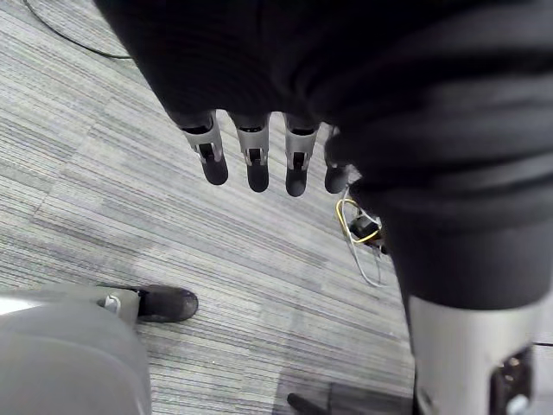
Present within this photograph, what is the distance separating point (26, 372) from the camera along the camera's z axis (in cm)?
9.9

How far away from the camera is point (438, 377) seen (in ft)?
0.216

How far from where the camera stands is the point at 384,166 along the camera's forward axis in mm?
51

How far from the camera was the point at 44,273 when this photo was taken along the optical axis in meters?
0.445

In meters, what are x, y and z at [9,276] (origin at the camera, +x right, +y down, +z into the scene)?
(-0.448, 0.096, 0.422)

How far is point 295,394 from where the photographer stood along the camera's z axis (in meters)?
0.601

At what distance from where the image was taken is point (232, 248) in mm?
620

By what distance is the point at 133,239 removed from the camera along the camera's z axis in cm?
52.6

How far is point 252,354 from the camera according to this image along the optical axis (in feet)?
1.895

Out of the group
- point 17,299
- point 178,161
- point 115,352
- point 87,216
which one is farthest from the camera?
point 178,161

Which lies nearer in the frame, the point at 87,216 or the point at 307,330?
the point at 87,216

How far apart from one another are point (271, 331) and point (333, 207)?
405 mm

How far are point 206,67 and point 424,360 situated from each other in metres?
0.098

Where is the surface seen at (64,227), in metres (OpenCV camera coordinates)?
(-0.400, 0.019, 0.477)

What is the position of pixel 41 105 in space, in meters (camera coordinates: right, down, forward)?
(-0.474, -0.220, 0.507)

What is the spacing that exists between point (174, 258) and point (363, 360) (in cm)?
57.3

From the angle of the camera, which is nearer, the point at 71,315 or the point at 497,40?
the point at 497,40

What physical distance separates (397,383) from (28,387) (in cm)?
89.2

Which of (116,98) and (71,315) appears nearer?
(71,315)

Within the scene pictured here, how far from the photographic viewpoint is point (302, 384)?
618mm

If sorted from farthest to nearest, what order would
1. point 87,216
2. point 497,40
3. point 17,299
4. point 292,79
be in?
1. point 87,216
2. point 17,299
3. point 292,79
4. point 497,40

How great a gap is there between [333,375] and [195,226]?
0.509 meters

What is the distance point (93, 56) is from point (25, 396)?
0.727 metres
